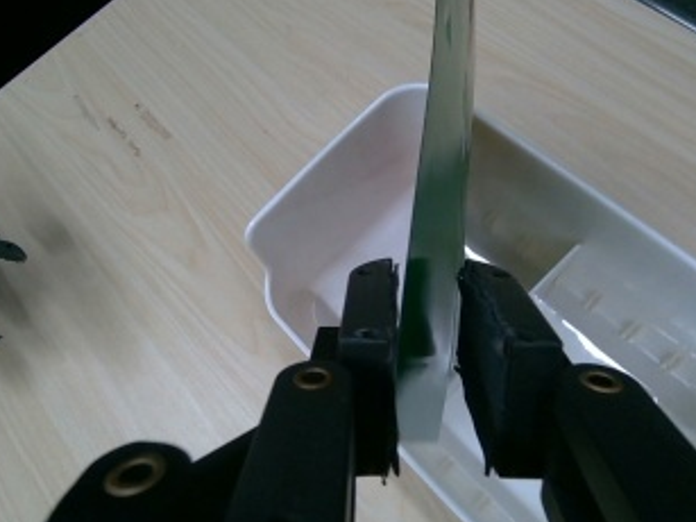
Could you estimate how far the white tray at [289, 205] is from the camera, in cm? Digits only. 25.0
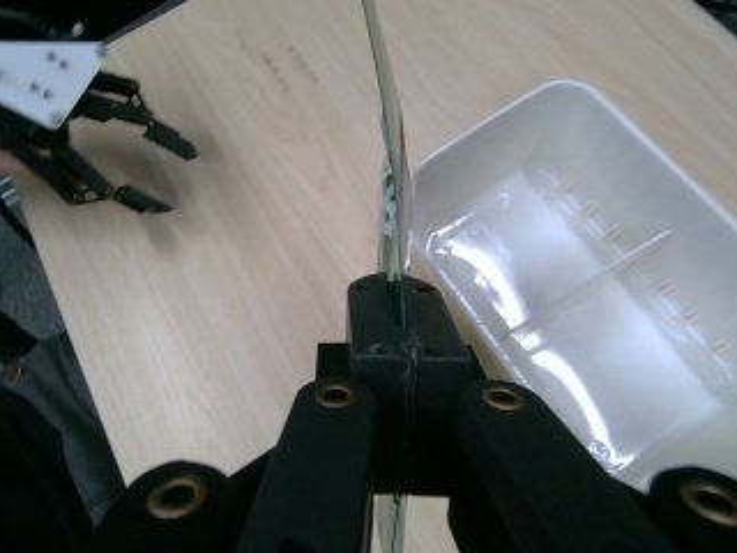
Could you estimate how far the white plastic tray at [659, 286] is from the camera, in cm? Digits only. 36.3
